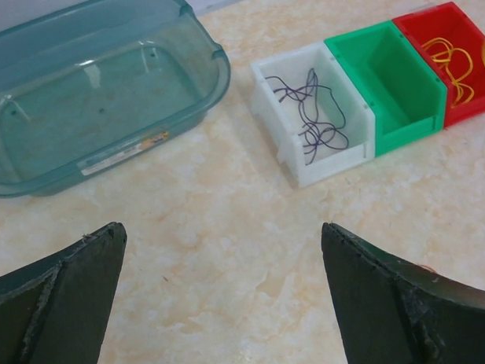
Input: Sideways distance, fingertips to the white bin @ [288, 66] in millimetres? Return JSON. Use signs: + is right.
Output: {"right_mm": 97}
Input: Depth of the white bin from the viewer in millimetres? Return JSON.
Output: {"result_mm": 493}
